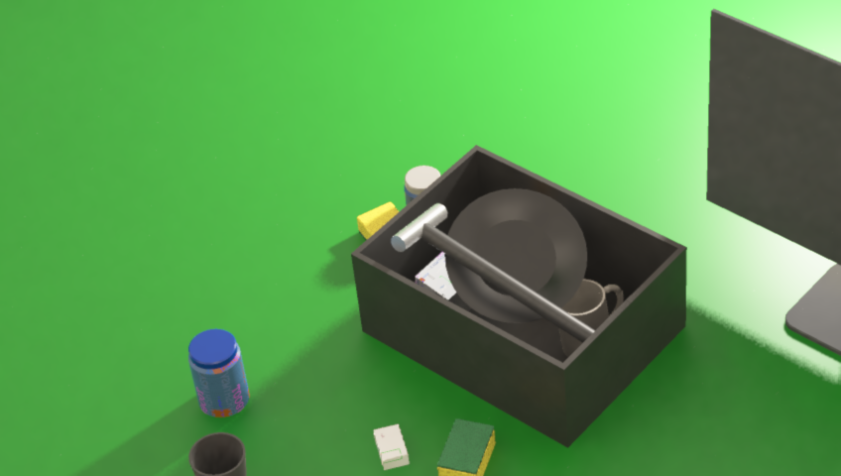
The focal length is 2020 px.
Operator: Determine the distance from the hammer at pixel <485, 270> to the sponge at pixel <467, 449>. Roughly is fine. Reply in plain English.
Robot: My estimate is 0.3 metres.
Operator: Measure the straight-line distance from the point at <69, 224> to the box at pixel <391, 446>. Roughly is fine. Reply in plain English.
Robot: Best guess: 0.8 metres.
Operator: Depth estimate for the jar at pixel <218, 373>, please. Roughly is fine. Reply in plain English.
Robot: 3.0 metres from the camera.
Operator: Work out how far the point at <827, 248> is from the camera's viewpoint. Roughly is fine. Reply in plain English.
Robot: That's 3.0 metres.
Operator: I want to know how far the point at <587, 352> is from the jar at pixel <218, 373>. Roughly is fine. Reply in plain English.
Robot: Roughly 0.5 metres in a straight line.
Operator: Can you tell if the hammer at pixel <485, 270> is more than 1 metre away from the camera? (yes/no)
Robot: Yes.
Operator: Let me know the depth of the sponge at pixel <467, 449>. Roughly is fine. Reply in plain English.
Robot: That's 2.9 metres.
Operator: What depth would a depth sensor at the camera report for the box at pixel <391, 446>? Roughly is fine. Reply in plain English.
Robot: Depth: 2.9 metres.
